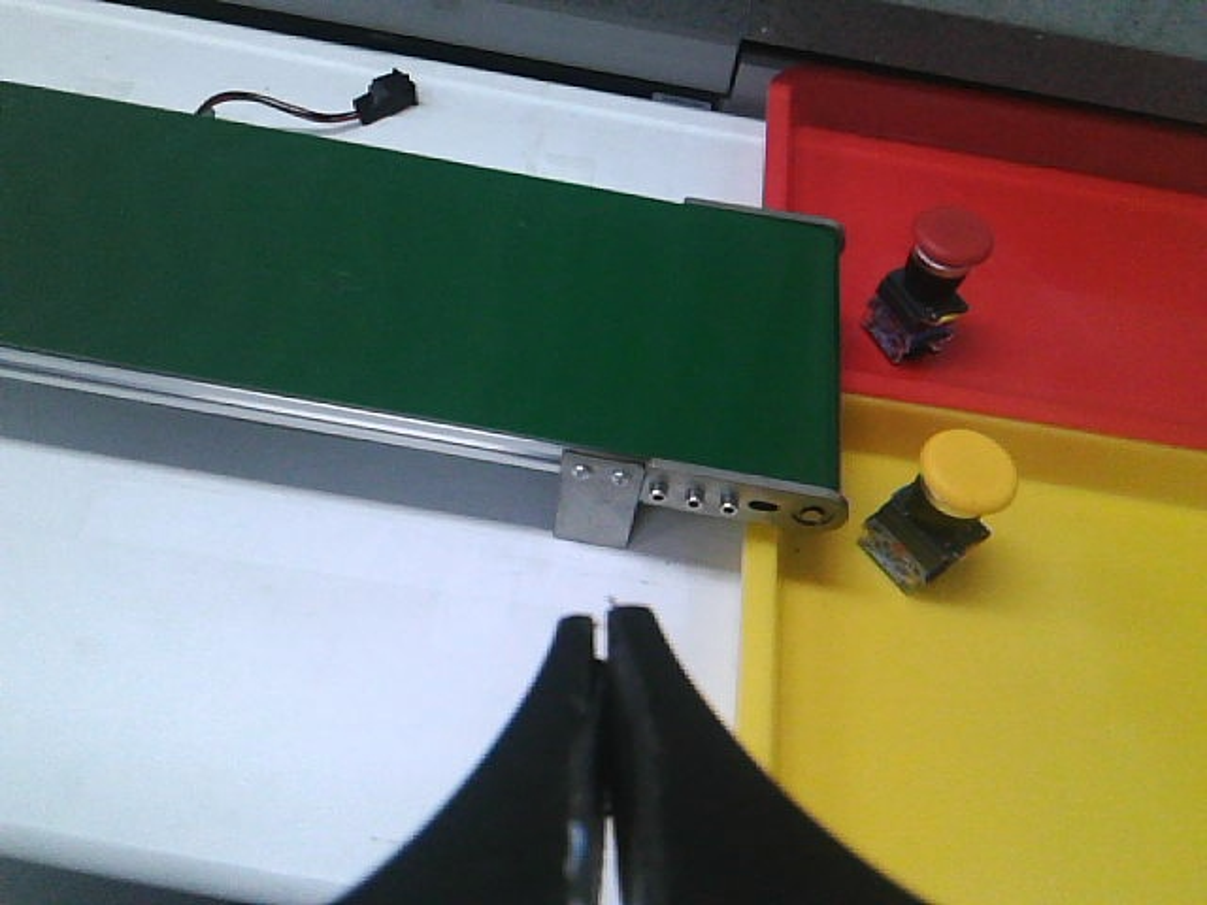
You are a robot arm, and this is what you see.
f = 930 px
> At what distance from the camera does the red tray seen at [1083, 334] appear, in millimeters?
514
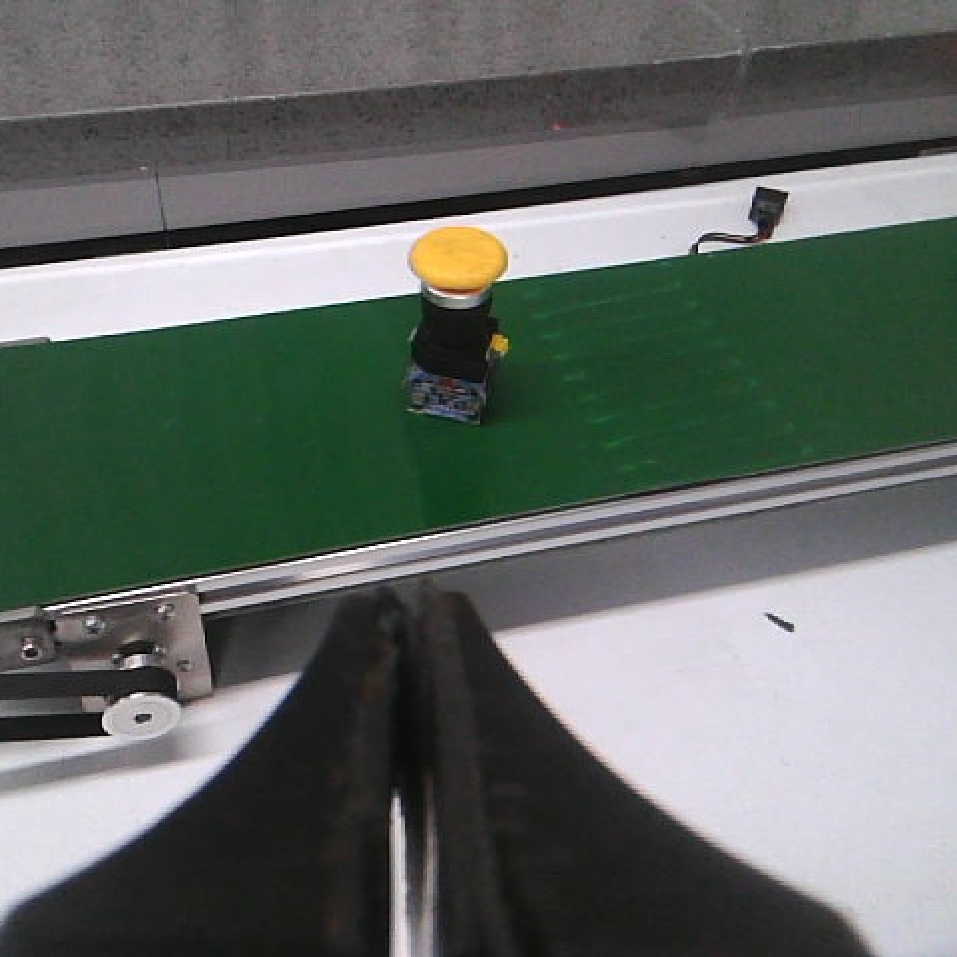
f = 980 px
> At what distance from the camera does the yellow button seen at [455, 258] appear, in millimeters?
358
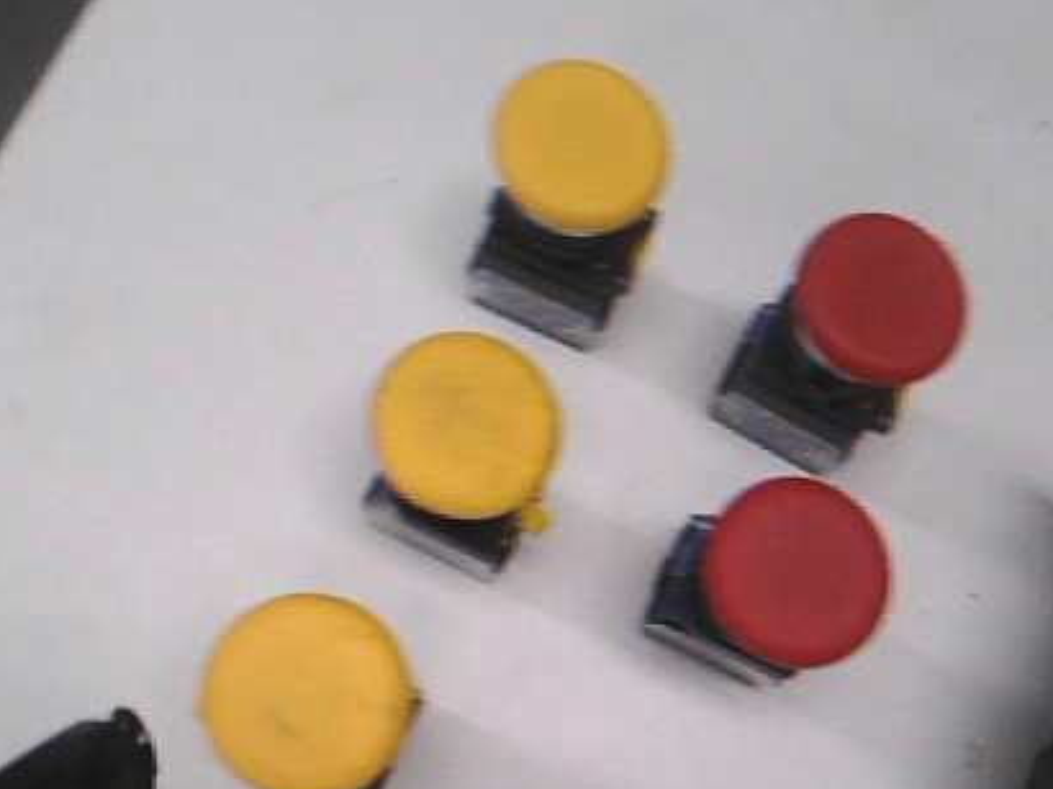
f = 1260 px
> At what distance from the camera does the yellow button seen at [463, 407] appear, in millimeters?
248
